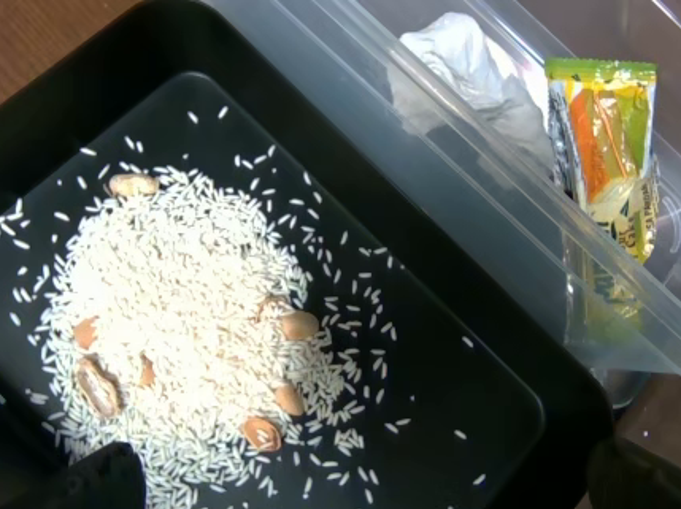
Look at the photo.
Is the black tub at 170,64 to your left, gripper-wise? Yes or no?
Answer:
yes
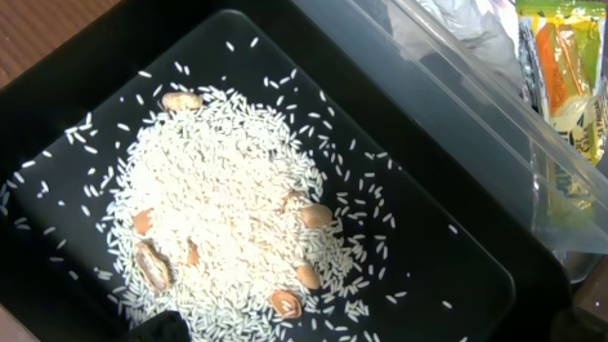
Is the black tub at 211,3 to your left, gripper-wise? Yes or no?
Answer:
yes
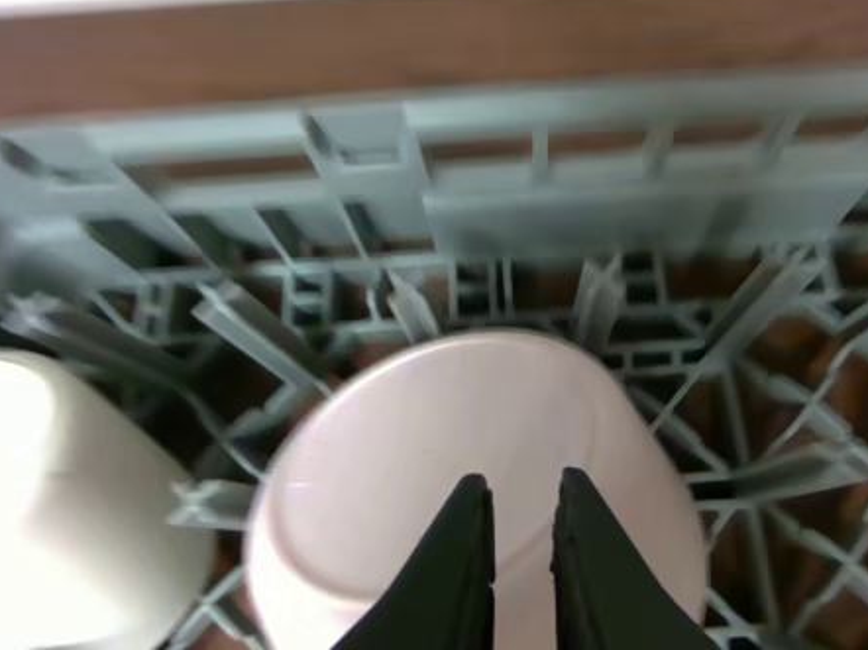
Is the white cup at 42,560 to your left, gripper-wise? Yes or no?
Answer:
yes
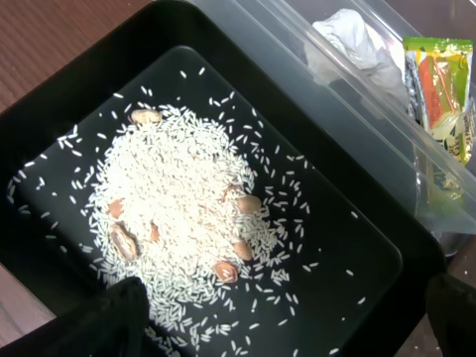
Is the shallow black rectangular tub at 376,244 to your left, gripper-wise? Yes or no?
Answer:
no
